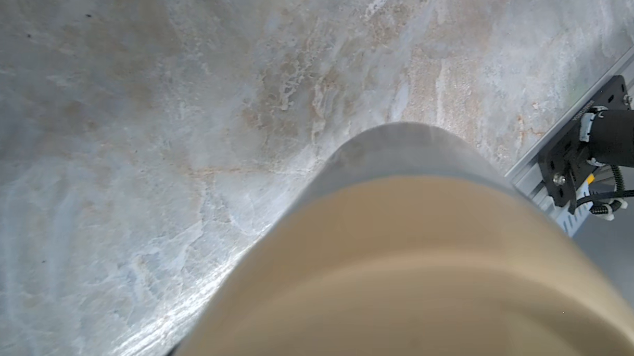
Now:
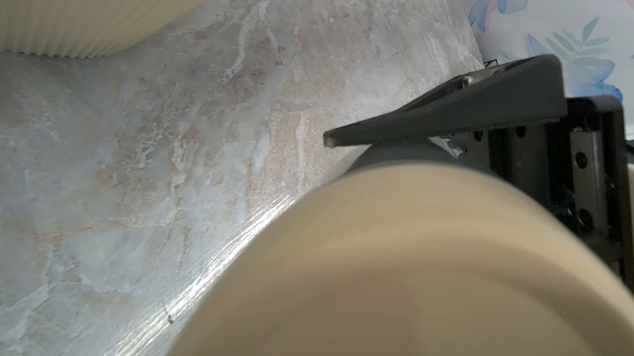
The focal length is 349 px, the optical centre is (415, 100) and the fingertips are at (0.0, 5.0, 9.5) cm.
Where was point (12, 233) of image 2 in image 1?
[171, 167]
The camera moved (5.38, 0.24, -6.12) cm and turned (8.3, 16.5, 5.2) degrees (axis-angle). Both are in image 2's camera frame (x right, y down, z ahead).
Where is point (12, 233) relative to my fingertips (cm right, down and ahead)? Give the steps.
Same point in image 1: (171, 167)
Lens distortion: small, but non-square pixels can throw off triangulation
Depth by eye: about 20.6 cm
Right of the camera: about -23.9 cm
Down from the camera: about 7.3 cm
From the fingertips = (right, down, depth) - fingertips = (-23.9, 7.3, 20.6) - (0.0, 5.0, 9.5) = (-23.9, 2.3, 11.1) cm
Between the fingers? no
